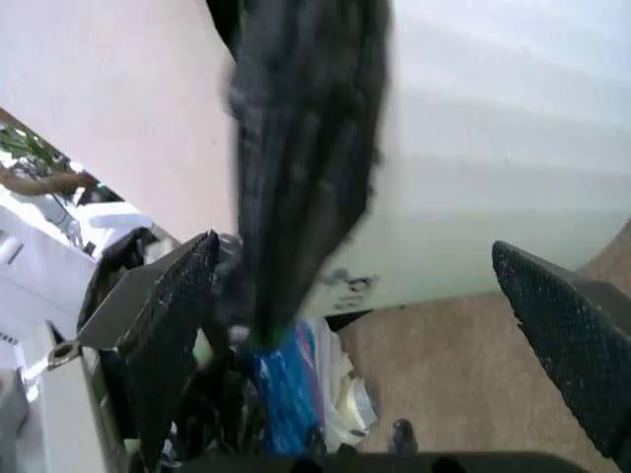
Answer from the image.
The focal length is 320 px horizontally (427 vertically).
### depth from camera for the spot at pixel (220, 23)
About 14.8 in.

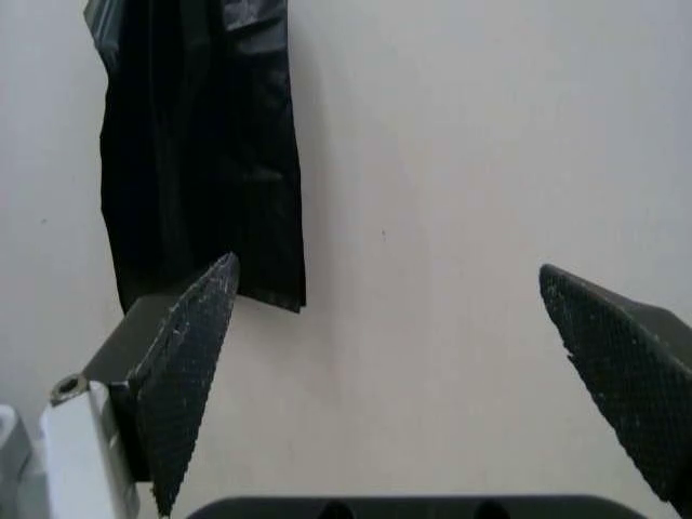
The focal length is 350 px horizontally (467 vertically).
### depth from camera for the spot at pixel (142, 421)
About 2.8 in.

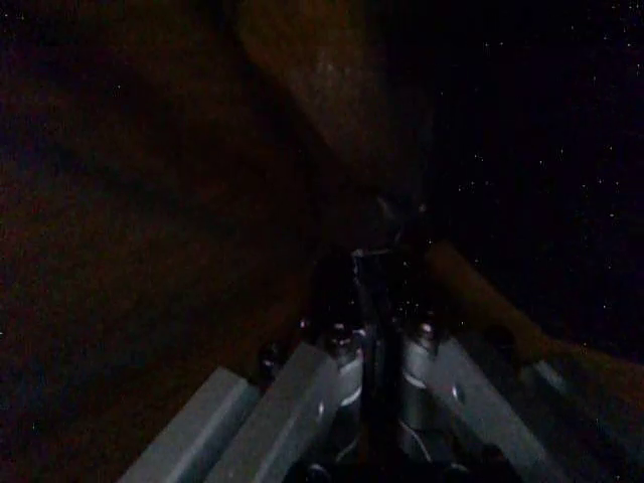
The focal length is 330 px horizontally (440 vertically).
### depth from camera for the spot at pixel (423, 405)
About 3.6 in.

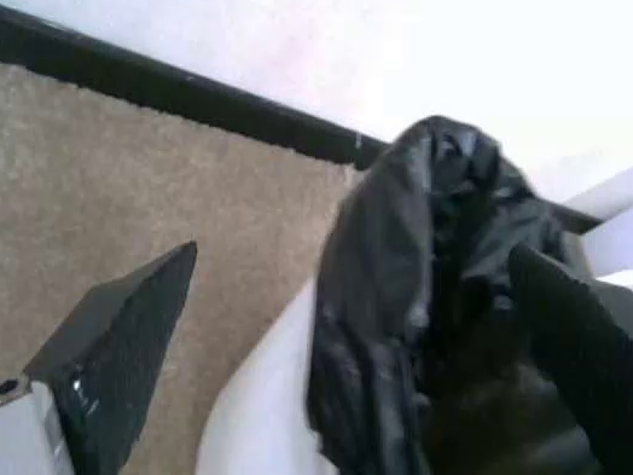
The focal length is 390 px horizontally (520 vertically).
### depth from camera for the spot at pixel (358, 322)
About 5.9 in.

